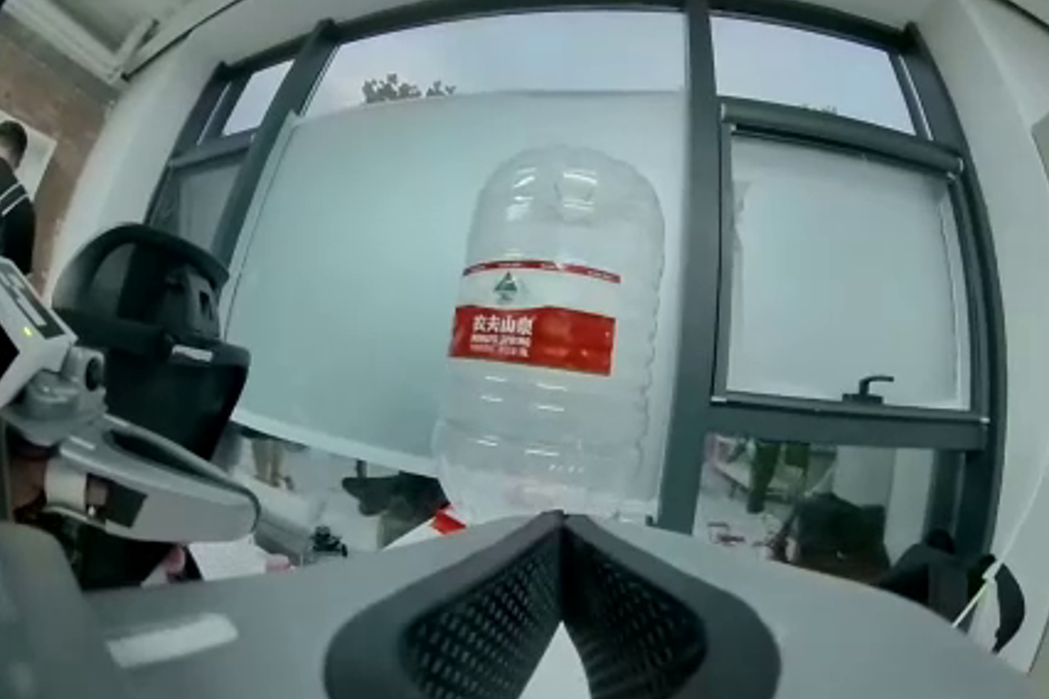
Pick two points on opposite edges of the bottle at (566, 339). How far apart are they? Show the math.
True size ≈ 19.9 cm
Opposite edges: (454, 329), (652, 348)
Size in the image = √((652 - 454)² + (348 - 329)²) = 199 px
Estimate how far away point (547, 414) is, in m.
0.320
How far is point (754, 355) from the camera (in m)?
0.835
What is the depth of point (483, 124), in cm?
107.8
